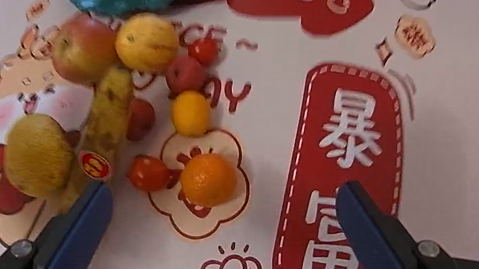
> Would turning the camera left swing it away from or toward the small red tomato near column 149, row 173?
toward
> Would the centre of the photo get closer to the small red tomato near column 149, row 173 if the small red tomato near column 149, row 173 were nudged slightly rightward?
yes
